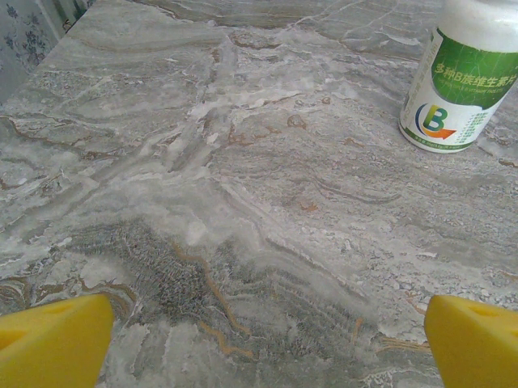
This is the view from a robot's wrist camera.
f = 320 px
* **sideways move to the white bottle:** right by 0.103 metres
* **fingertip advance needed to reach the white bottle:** 0.106 metres
